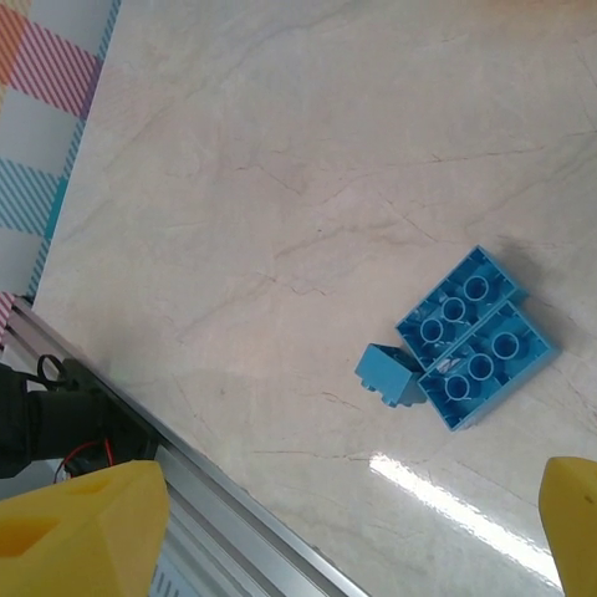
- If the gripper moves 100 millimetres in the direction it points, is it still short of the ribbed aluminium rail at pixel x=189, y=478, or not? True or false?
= true
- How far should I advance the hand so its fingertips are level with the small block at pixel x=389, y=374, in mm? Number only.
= 146
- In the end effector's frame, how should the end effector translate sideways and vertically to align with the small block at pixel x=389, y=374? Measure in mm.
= right: 22, then down: 76
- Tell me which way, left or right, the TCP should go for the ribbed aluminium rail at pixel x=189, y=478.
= left
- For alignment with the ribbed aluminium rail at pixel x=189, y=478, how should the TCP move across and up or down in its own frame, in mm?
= left: 126, then down: 229
